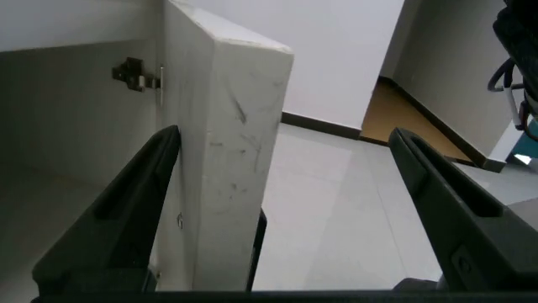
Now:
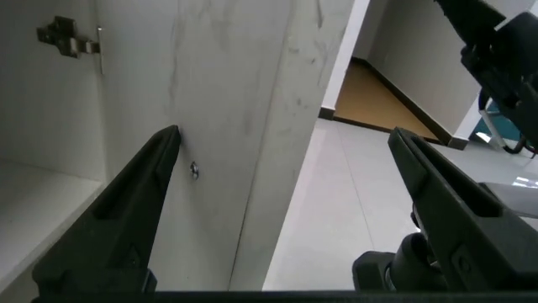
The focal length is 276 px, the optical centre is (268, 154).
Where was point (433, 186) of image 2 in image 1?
on the gripper
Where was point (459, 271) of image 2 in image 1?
on the gripper
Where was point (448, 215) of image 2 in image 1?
on the gripper
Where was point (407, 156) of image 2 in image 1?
on the gripper
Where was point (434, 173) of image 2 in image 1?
on the gripper
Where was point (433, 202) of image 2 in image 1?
on the gripper
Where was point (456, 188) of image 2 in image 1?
on the gripper
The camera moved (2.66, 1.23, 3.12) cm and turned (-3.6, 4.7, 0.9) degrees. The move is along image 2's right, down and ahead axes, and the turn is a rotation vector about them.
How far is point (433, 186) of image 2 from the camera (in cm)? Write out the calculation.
In image 1: it moves with the camera, so can't triangulate
Depth by eye ≈ 9.6 cm
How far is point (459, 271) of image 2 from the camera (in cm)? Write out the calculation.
In image 1: it moves with the camera, so can't triangulate
Depth by eye ≈ 8.5 cm
